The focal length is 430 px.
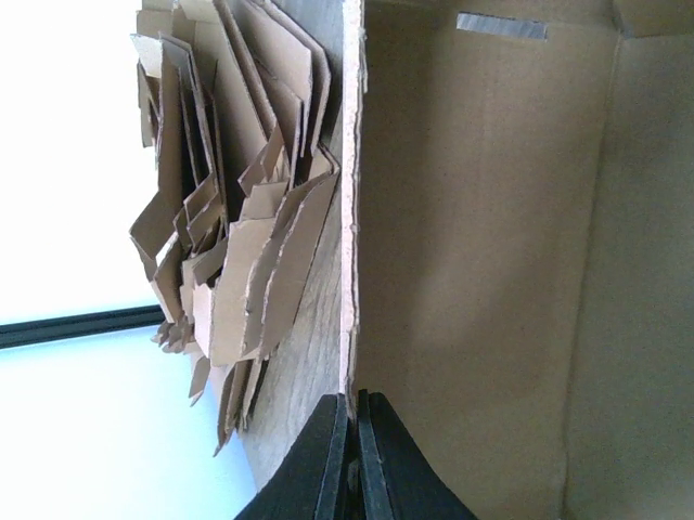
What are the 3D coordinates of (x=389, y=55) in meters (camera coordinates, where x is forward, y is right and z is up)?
(0.141, 0.013, 0.069)

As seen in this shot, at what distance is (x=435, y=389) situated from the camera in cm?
16.8

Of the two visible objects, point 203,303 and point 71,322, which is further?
point 71,322

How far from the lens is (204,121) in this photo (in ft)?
1.256

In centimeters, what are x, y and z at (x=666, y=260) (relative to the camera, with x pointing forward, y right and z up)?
(15.1, 11.4, 0.1)

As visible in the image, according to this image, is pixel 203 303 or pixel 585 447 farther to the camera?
pixel 203 303

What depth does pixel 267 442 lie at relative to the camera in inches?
21.00

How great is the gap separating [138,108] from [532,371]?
58.8 centimetres

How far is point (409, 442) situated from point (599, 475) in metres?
0.165

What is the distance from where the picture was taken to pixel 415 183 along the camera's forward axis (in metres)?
0.151

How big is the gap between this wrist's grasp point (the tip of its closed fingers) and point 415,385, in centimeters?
7.2

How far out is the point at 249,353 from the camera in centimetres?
40.8

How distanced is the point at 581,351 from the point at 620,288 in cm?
3.4

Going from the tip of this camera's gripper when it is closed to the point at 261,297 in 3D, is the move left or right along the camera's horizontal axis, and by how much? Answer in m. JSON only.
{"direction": "left", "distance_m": 0.070}

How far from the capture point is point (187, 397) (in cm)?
72.9

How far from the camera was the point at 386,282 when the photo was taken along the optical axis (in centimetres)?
15.1

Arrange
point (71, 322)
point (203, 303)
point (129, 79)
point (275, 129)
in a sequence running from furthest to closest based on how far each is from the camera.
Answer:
point (71, 322)
point (129, 79)
point (203, 303)
point (275, 129)

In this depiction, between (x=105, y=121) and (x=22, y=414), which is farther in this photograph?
(x=22, y=414)

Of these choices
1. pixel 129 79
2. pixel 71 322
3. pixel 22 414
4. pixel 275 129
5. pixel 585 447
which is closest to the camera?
pixel 585 447

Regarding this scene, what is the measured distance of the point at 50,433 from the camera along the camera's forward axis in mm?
625

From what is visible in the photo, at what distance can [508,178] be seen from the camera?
0.536ft

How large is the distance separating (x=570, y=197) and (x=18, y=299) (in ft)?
2.678

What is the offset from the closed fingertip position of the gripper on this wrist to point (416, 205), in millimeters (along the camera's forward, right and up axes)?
(57, 23, 56)

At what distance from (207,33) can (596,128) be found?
433mm

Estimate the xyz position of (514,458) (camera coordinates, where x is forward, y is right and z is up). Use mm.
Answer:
(192, 74, -89)

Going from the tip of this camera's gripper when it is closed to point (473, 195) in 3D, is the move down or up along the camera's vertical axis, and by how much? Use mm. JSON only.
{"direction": "up", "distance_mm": 60}

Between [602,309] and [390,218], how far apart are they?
0.102 m
